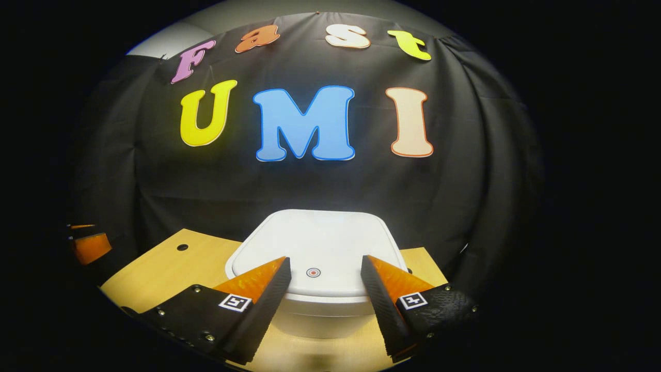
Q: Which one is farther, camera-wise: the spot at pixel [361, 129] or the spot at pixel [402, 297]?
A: The spot at pixel [361, 129].
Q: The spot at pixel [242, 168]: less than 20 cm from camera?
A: No.
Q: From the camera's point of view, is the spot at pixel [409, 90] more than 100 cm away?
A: No.
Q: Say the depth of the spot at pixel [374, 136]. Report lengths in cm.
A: Approximately 50.5 cm.
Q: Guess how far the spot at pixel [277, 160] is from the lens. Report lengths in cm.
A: Approximately 52.4 cm.
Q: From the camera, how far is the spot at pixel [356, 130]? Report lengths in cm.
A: Approximately 49.9 cm.
